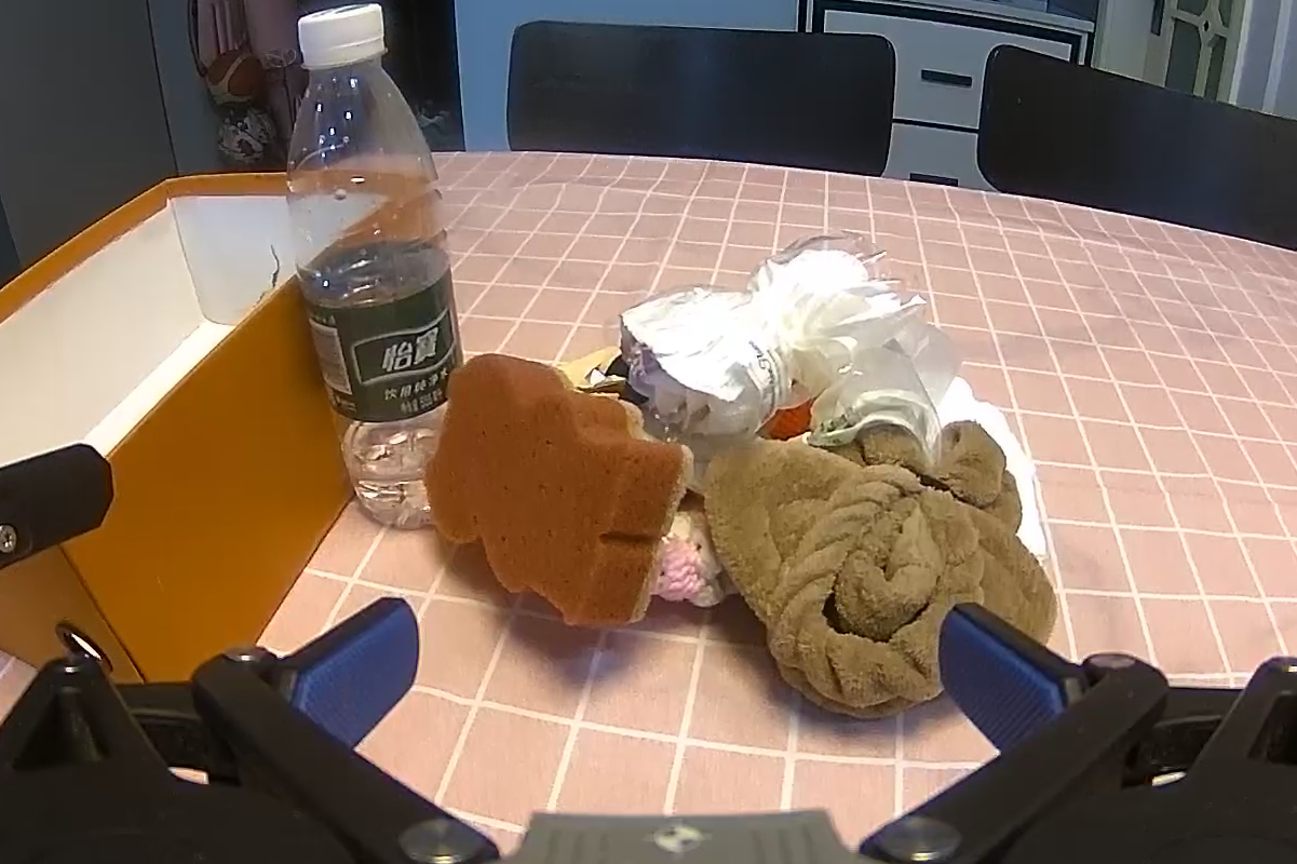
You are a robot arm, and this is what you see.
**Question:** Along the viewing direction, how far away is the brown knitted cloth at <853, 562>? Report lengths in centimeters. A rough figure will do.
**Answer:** roughly 28 cm

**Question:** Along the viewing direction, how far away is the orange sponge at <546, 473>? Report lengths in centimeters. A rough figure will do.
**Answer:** roughly 27 cm

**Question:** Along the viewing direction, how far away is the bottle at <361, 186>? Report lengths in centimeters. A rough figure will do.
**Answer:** roughly 27 cm

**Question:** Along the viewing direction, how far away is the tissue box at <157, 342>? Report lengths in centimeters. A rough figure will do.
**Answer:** roughly 46 cm

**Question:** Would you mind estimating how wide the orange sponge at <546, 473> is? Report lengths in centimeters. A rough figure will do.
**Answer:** roughly 7 cm

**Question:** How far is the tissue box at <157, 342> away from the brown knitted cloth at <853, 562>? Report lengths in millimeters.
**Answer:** roughly 463 mm

